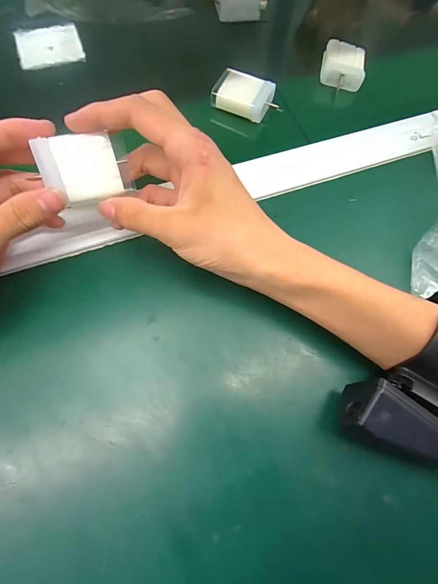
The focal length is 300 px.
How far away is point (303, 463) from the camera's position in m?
0.195

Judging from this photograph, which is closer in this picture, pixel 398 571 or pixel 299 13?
pixel 398 571

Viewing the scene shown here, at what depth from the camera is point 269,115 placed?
0.305m

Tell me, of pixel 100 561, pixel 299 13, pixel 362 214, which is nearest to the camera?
pixel 100 561

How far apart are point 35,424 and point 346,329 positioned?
209 millimetres

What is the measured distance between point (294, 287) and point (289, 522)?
14.0cm

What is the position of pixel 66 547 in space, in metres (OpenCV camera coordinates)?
(-0.087, 0.147, 0.175)

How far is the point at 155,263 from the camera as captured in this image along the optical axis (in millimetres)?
234

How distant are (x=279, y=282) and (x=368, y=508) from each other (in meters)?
0.148

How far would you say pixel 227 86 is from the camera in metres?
0.289

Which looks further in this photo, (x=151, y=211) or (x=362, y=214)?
(x=362, y=214)

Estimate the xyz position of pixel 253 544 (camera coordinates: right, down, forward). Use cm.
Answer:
(2.0, 14.6, 17.7)

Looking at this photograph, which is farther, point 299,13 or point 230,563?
point 299,13

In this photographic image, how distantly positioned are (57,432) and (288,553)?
6.26 inches

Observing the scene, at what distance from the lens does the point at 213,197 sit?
0.177m

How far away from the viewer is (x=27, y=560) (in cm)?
17.2

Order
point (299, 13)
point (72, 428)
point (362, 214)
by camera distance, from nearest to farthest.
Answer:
point (72, 428) < point (362, 214) < point (299, 13)

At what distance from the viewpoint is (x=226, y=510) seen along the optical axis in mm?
183

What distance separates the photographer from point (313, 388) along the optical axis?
0.687 ft

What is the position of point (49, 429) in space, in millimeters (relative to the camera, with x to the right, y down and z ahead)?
(-111, 89, 199)

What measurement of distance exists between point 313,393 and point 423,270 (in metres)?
0.136

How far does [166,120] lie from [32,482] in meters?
0.231

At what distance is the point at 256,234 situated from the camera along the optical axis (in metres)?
0.179
